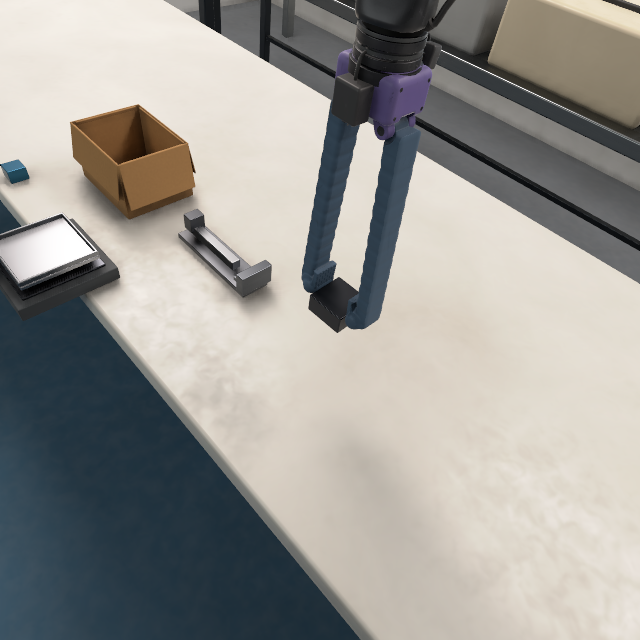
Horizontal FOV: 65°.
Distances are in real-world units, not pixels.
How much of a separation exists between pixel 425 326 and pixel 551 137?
281.9cm

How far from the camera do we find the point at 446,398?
33.68 inches

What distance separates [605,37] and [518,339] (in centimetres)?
95.1

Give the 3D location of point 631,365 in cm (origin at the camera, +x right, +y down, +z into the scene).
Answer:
(58.9, 8.6, 95.2)

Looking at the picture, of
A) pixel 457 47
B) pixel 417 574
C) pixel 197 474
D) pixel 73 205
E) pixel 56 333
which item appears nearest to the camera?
pixel 417 574

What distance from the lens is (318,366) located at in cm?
87.1

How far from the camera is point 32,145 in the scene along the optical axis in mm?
1213

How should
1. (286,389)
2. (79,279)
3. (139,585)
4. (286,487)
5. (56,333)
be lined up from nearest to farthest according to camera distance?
(286,487), (286,389), (79,279), (139,585), (56,333)

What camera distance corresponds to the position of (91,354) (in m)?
1.780

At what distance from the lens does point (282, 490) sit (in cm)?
71.9

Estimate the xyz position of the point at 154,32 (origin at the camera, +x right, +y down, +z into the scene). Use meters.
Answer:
(-0.571, -0.993, 1.738)

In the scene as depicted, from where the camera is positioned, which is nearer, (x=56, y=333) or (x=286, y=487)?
(x=286, y=487)

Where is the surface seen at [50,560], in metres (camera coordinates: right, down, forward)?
(-0.716, 0.639, 1.336)

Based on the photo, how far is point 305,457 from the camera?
75.6 centimetres

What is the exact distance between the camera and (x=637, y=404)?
89.2 centimetres

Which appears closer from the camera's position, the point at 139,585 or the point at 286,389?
the point at 286,389

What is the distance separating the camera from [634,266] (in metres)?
2.477

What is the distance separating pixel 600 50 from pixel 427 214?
70.8cm

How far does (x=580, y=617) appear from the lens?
0.651 meters

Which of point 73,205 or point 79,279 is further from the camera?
point 73,205

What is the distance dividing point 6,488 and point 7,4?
5.342 feet

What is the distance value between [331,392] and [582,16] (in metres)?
1.272

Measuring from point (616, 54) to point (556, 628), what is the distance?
1389mm
